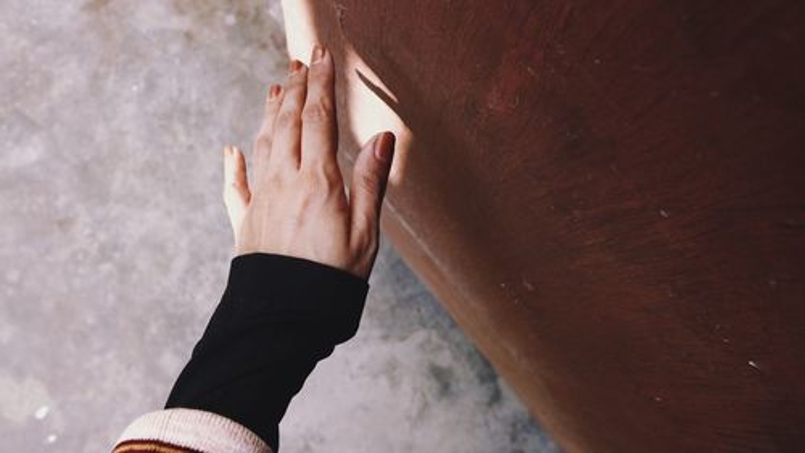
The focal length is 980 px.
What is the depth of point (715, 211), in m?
0.555
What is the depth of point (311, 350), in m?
0.749
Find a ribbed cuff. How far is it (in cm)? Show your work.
Position in the image: (194, 432)
Endpoints: (126, 428), (268, 445)
Span in the image = sqrt((268 - 126)^2 + (445 - 428)^2) = 143 px
Actual span: about 10.0 cm
Depth = focal length * actual span / span in the image = 980 * 10.0 / 143 = 68.5 cm
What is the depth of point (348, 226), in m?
0.794
